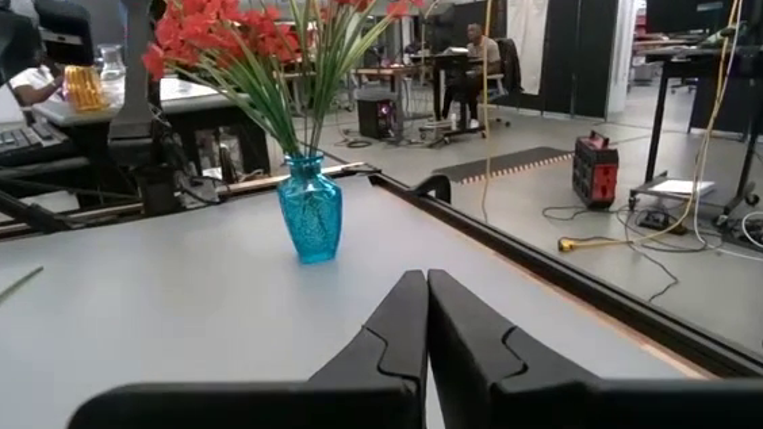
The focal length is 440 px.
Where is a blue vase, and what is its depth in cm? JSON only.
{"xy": [311, 194], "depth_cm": 52.0}
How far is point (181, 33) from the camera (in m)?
0.425
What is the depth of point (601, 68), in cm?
575.4
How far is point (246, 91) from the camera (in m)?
0.478
